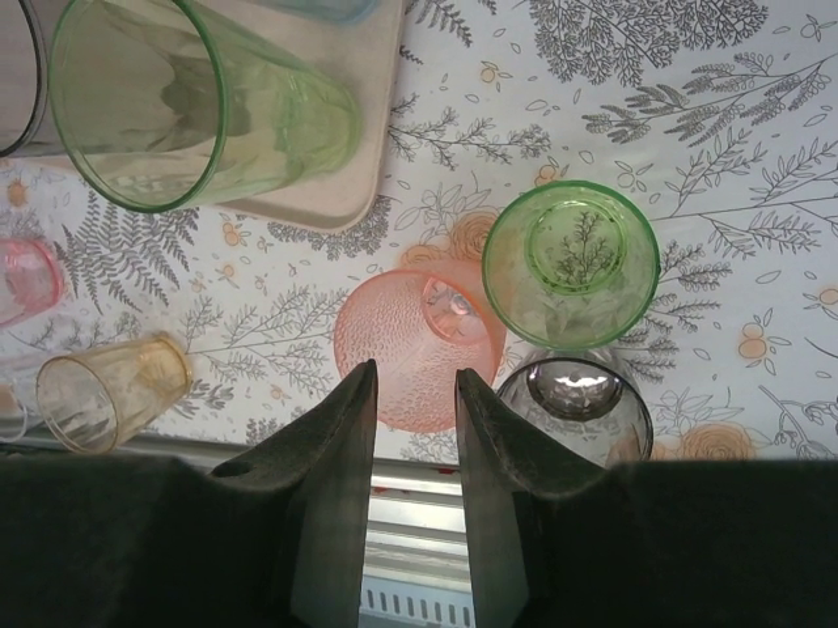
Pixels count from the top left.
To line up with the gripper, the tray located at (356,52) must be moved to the right in this image.
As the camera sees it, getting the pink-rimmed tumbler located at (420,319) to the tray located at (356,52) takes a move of 3.7 cm to the left, 15.5 cm up and 5.7 cm forward.
